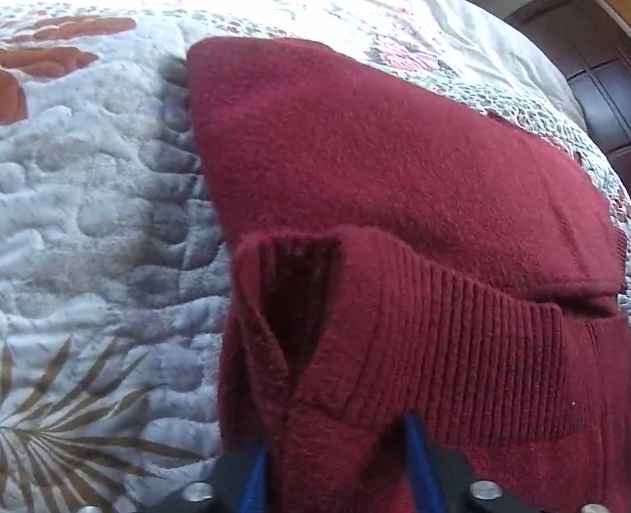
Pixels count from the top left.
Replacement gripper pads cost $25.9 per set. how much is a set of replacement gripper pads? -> A set costs $25.9.
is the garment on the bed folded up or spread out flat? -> folded up
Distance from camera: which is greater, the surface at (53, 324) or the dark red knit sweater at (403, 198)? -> The dark red knit sweater at (403, 198).
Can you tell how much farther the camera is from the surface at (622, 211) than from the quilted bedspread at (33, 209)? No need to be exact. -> 0.36 meters.
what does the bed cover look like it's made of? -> It looks like quilted, padded fabric with a printed pattern.
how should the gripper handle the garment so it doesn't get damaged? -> grip gently, don't stretch the knit
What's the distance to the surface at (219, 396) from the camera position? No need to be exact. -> 0.12 meters.
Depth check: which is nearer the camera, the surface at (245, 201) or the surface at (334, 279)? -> The surface at (334, 279).
